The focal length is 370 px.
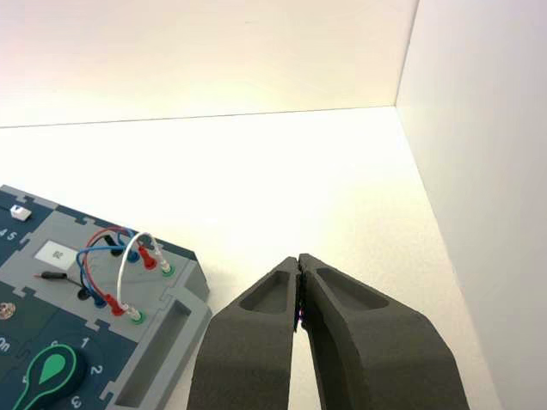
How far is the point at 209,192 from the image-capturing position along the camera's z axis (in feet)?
1.876

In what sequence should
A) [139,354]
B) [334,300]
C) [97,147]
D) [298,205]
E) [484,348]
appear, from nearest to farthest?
[334,300], [139,354], [484,348], [298,205], [97,147]

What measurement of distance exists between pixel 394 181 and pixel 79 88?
0.552m

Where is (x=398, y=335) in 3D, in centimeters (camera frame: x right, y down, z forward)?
(2.6, 2.8, 7.6)

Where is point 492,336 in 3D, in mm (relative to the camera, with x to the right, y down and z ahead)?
(239, 144, 395)

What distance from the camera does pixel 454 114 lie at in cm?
45.4

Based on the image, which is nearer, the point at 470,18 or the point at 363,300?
the point at 363,300

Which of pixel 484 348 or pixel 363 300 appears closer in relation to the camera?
pixel 363 300

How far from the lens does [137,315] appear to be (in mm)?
361

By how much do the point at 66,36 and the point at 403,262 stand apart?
1.965 ft

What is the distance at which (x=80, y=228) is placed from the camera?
1.458 feet

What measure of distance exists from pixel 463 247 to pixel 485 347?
116 mm

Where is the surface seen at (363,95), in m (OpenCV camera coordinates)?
(0.163, -0.198, 0.658)

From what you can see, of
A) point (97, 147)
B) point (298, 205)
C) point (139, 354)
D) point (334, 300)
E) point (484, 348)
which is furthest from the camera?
point (97, 147)

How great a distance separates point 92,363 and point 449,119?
492 millimetres

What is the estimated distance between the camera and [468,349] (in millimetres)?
413

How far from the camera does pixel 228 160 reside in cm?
61.2

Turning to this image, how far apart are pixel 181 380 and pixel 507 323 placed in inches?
13.55

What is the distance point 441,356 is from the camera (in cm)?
7.1

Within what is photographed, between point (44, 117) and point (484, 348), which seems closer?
point (484, 348)

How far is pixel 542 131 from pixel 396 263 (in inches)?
9.30

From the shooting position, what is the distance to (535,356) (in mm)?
332

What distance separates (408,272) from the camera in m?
0.473
